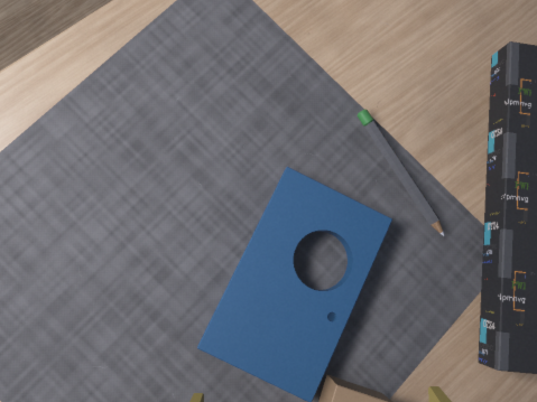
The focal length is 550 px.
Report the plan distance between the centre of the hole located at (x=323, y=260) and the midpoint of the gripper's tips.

0.053 metres

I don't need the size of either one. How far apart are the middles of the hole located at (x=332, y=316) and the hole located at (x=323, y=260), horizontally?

0.032 metres

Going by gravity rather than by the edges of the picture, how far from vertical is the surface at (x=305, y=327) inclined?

90 deg

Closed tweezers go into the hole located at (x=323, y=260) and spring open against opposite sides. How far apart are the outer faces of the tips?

0.035 metres

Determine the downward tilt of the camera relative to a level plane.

82 deg

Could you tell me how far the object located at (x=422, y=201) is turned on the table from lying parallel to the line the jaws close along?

58 deg

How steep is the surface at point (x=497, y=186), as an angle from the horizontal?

90 deg

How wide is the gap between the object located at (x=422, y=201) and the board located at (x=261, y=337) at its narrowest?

0.021 metres

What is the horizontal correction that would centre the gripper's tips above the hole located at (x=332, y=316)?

0.036 metres

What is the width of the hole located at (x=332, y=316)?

0.005 metres

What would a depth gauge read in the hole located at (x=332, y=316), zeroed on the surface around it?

0.003 metres

